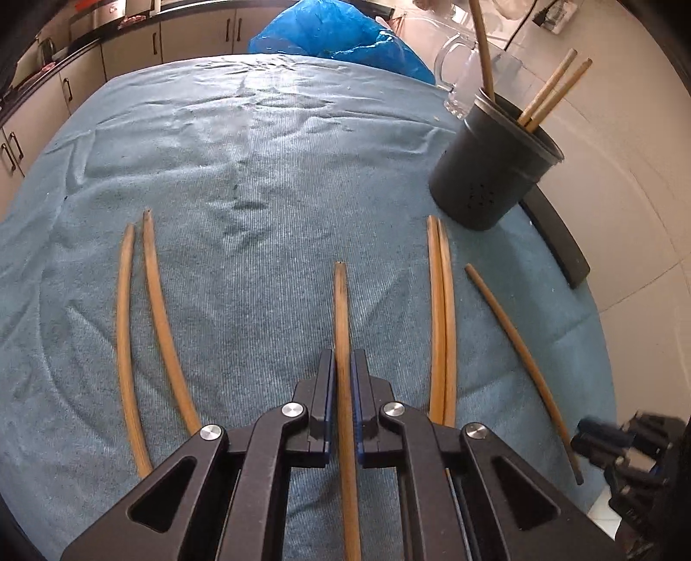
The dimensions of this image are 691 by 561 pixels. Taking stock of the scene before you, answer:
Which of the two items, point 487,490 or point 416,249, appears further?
point 416,249

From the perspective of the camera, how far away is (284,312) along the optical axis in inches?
5.33

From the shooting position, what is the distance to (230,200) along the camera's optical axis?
15.6cm

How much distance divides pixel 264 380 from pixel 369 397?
0.056 meters

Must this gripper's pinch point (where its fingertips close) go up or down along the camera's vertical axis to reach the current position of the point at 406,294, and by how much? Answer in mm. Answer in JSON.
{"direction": "up", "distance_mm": 32}

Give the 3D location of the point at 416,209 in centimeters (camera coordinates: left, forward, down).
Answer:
(-5.7, 19.6, -6.2)

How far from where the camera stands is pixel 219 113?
0.646ft

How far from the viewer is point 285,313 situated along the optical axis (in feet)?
0.445

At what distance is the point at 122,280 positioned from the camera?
111 millimetres

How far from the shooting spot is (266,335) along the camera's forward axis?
12.8 cm

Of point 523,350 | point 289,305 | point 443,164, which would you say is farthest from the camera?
point 443,164

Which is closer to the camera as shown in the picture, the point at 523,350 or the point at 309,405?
the point at 309,405

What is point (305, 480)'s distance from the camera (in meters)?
0.101

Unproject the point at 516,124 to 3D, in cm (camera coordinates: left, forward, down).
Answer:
(-10.9, 11.6, -10.3)

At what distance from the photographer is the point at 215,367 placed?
11.4 centimetres

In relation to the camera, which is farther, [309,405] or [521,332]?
[521,332]

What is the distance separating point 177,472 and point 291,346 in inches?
3.35

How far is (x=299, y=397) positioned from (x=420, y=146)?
0.263 metres

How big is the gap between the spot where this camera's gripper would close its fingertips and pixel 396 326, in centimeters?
3.7

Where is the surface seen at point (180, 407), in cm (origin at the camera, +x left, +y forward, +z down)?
(7.6, 9.9, 5.6)

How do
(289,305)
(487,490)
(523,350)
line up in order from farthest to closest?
(523,350) > (289,305) > (487,490)

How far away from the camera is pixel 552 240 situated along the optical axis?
0.237 m

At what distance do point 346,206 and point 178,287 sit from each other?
120 millimetres

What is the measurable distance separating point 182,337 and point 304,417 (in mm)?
81

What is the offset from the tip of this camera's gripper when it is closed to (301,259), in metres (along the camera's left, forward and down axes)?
(0.024, 0.021, -0.052)

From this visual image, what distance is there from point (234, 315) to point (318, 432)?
79 mm

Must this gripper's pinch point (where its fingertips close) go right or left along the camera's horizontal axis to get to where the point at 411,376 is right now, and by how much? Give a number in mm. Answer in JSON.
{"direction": "right", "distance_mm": 38}
